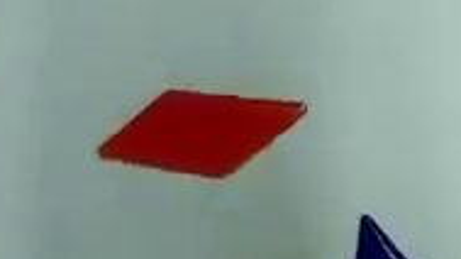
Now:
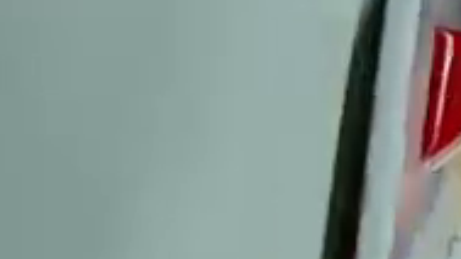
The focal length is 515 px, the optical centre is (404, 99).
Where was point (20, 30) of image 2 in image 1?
out of view
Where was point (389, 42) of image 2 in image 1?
out of view
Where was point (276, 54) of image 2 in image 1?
out of view
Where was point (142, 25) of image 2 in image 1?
out of view
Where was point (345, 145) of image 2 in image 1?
out of view
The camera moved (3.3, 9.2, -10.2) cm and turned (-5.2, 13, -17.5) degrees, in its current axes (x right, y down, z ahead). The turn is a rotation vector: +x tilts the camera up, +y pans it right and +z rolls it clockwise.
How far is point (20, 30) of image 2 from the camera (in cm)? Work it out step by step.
Same point in image 1: out of view, so can't triangulate
Depth ≈ 19.4 cm
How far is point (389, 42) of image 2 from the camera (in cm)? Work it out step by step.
Same point in image 1: out of view, so can't triangulate
Depth ≈ 22.2 cm
